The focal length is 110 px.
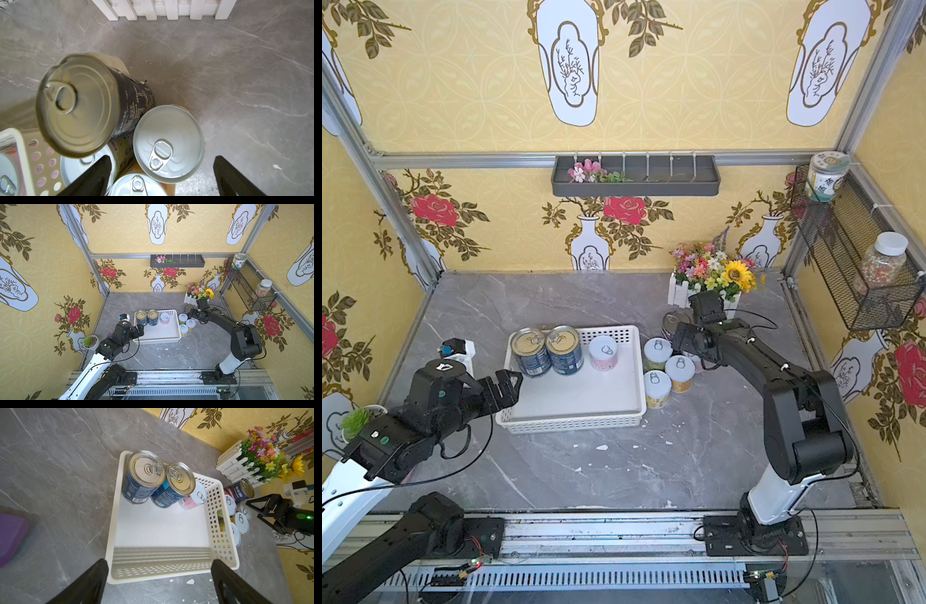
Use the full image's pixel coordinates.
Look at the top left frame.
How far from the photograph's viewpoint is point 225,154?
0.16 meters

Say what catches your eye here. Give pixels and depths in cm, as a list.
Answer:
- white-lidded can [169, 144]: 11.7 cm

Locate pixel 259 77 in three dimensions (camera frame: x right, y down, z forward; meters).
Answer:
(0.142, -0.028, 0.158)

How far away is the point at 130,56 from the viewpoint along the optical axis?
19.4 centimetres

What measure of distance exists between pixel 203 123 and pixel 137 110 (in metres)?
0.11

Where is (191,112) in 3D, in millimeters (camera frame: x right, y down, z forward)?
(49, 20, 172)

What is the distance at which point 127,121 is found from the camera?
0.09m

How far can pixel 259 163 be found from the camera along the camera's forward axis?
0.505 ft

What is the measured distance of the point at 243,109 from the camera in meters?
0.16

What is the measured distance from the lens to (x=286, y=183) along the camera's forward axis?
0.15 meters

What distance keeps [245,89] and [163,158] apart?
0.483 ft

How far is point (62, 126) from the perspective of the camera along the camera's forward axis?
0.09 metres

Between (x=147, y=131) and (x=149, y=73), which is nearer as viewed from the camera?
(x=147, y=131)

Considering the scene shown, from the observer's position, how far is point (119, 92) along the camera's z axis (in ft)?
0.27

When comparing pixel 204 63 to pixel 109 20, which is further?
pixel 109 20

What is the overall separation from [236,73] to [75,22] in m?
0.30

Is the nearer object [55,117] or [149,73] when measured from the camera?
[55,117]

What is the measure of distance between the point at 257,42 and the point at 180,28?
11.4 cm
